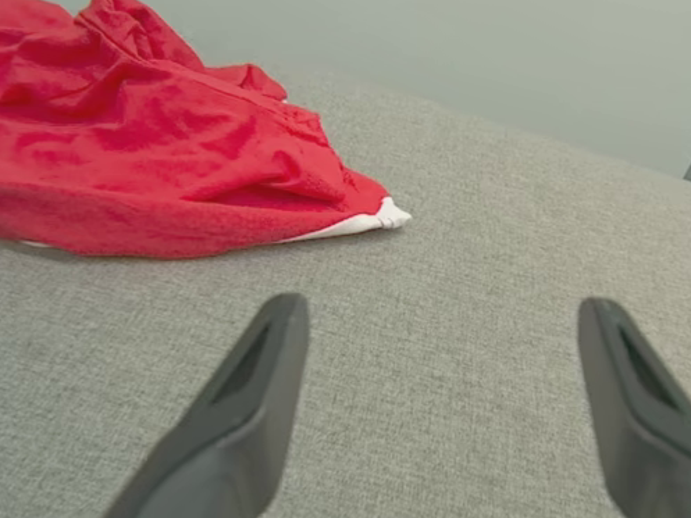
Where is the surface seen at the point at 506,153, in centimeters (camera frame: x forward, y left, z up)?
(42.2, -10.2, 6.7)

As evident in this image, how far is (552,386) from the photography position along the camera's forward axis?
250 millimetres

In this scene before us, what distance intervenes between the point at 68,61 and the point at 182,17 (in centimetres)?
52.3

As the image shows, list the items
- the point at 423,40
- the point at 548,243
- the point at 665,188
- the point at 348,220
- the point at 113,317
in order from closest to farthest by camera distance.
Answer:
the point at 113,317 < the point at 348,220 < the point at 548,243 < the point at 665,188 < the point at 423,40

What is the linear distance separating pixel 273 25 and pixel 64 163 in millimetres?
543

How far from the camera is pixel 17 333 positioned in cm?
22.9

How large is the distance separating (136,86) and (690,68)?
63.1 cm

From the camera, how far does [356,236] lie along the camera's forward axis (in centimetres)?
30.3

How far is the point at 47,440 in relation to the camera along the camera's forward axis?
20.3cm

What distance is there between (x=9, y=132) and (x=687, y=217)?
1.207 ft

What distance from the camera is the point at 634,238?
35.6 centimetres

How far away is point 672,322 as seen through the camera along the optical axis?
29.7cm

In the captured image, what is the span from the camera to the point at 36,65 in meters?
0.320

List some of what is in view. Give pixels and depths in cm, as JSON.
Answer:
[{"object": "crumpled garment", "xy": [25, 124], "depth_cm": 30.7}]

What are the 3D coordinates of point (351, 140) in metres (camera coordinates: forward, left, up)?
(0.382, -0.004, 0.066)

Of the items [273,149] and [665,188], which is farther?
[665,188]

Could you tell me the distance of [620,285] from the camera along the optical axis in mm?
314

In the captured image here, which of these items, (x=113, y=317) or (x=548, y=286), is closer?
(x=113, y=317)
